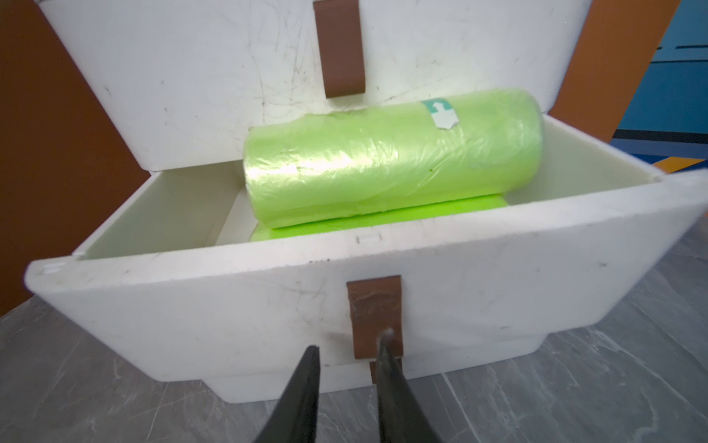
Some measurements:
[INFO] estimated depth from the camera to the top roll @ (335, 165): 10.7 cm.
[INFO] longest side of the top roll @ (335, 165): 13.1 cm.
